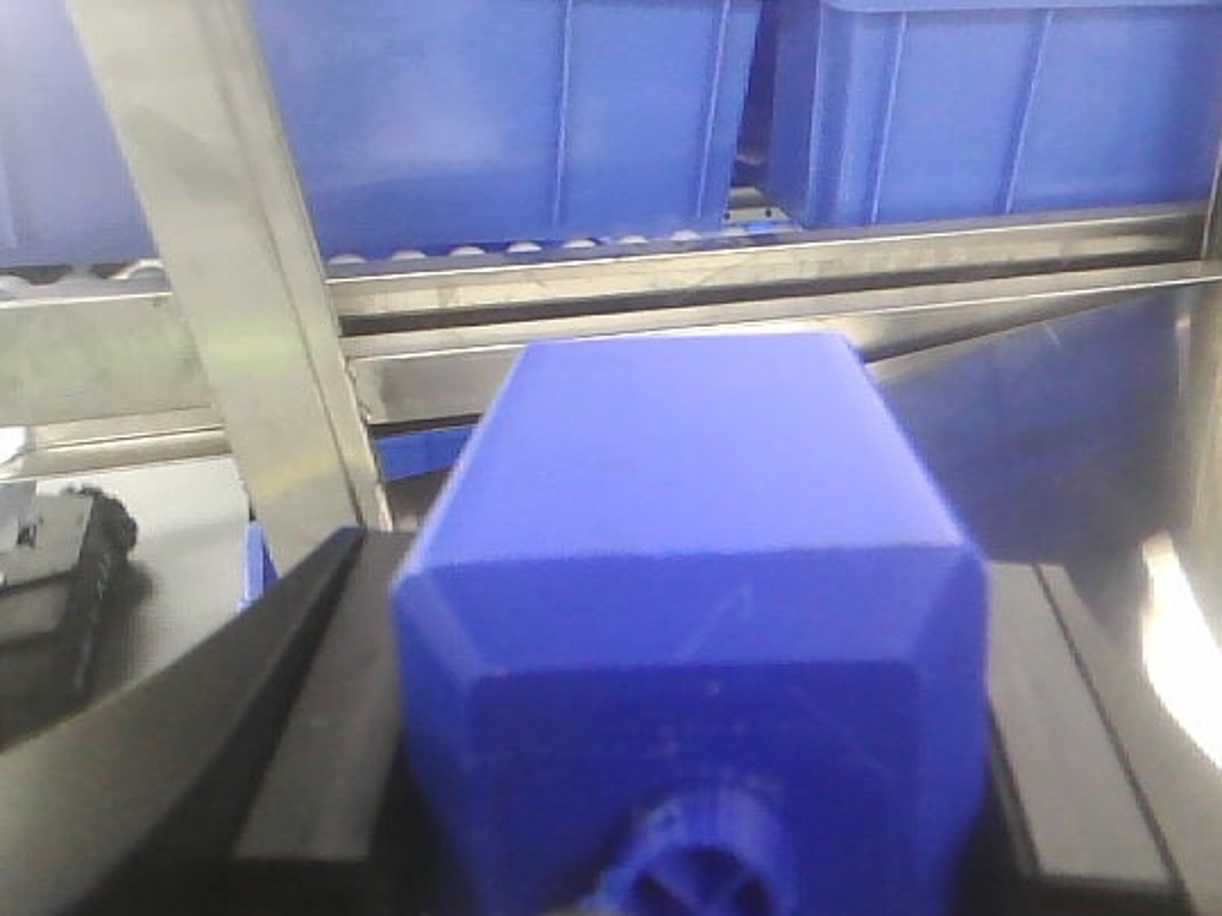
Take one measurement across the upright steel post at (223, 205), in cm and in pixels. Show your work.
Physical size ≈ 6.6 cm
Opposite edges: (151, 233), (298, 178)
Size in the image = sqrt((298 - 151)^2 + (233 - 178)^2) = 157 px
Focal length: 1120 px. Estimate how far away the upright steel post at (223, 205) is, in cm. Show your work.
Depth = focal length * physical size / size in the image = 1120 * 6.6 / 157 = 47.1 cm
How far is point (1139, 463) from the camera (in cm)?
56.4
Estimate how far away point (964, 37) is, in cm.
68.1
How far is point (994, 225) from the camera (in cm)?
72.7
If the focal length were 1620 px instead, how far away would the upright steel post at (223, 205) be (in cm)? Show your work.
Depth = focal length * physical size / size in the image = 1620 * 6.6 / 157 = 68.1 cm
